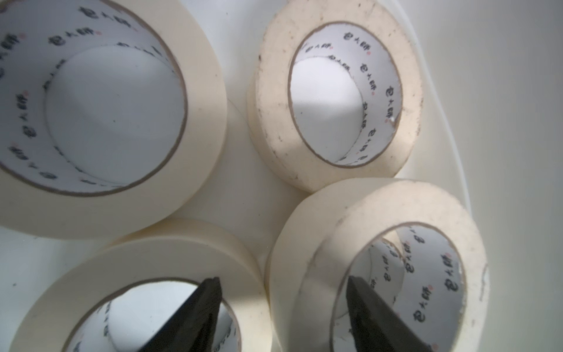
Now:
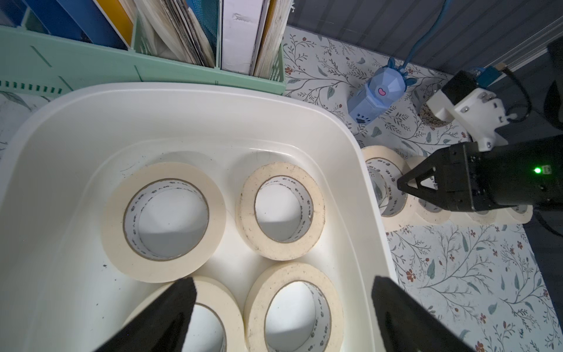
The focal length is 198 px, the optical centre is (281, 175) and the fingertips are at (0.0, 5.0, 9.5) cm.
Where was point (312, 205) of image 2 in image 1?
[400, 96]
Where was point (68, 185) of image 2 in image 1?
out of view
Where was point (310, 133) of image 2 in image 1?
out of view
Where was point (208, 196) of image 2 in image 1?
[184, 56]
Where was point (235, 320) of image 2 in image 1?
[252, 302]
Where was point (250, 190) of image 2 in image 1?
[278, 49]
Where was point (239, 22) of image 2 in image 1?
out of view
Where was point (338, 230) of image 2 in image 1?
[436, 151]
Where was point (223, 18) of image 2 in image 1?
out of view
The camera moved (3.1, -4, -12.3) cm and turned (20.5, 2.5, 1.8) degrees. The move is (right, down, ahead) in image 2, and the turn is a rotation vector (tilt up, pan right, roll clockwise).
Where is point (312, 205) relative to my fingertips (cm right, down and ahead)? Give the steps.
In image 1: (400, 96)
Lens distortion: small
Corrected for the turn = (400, 96) rotated by (-20.5, -2.5, -1.8) degrees = (379, 168)
Shift in x = 379 - 312 = 67 px
Pixels from centre = 379 - 281 = 98 px
Depth = (focal length * move right - pixels from centre * move ahead) / shift = (198 * 3.1 - 98 * (-12.3)) / 67 = (613.8 - (-1205.4)) / 67 = 1819.2 / 67 = 27.2 cm
Right of the camera ≈ 4.3 cm
Down from the camera ≈ 3.8 cm
Offset = (right, down, depth) - fingertips = (4.3, 3.8, 27.2) - (0.0, 5.0, 9.5) = (4.3, -1.2, 17.7) cm
If I closed now, would that point be between the fingertips? no
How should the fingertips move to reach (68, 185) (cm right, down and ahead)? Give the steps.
In image 1: out of view, so can't triangulate
Depth by eye ≈ 18.9 cm
Right of the camera = (x - centre x) * depth / focal length = (68 - 281) * 18.9 / 198 = -20.3 cm
Down from the camera = (y - centre y) * depth / focal length = (185 - 175) * 18.9 / 198 = 1.0 cm
Offset = (right, down, depth) - fingertips = (-20.3, 1.0, 18.9) - (0.0, 5.0, 9.5) = (-20.3, -4.0, 9.4) cm
If I closed now, would that point be between the fingertips? no
